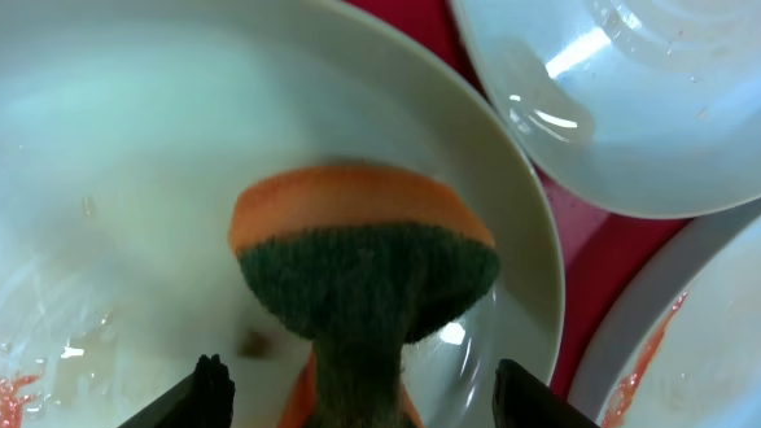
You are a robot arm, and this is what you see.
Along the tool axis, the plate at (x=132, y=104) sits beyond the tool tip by 1.4 cm.
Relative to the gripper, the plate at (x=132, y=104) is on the left.
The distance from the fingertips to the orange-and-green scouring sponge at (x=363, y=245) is 3.8 cm.
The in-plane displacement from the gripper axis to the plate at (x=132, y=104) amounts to 4.4 cm left and 5.9 cm up.
